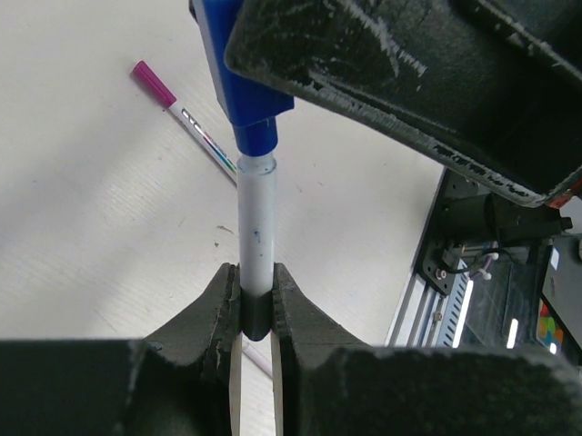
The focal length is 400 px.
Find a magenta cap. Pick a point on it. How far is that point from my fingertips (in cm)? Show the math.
Where the fingertips would meet: at (257, 270), depth ~ 14.9 cm
Magenta cap: at (142, 72), depth ~ 31.5 cm
Ahead = object depth - fingertip depth = 31.5 - 14.9 = 16.6 cm
Right of the fingertips ~ -9.4 cm
Down from the fingertips ~ -13.8 cm
Total distance = sqrt(ahead**2 + right**2 + down**2) = sqrt(16.6**2 + (-9.4)**2 + (-13.8)**2) = 23.5 cm
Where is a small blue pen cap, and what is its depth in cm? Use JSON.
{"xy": [252, 102], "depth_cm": 6.8}
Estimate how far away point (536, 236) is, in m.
0.437
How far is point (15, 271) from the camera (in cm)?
25.6
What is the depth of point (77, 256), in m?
0.278
